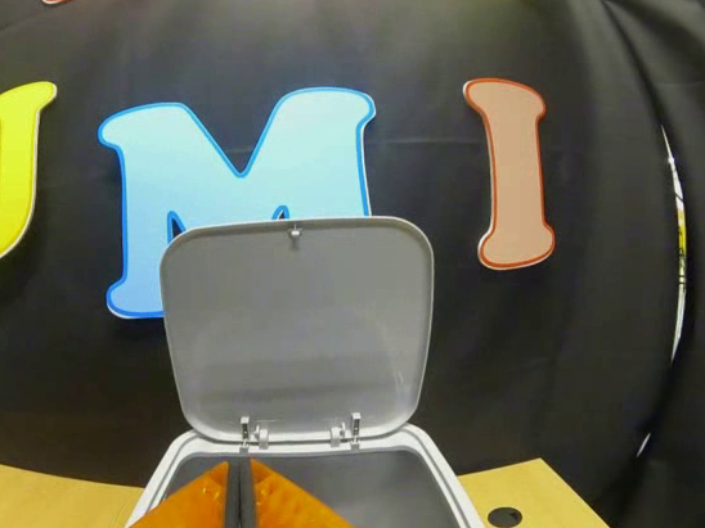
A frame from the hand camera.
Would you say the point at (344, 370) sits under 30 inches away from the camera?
Yes.

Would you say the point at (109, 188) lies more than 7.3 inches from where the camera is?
Yes.

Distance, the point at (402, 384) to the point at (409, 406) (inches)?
0.9

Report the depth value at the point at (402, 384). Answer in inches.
10.8

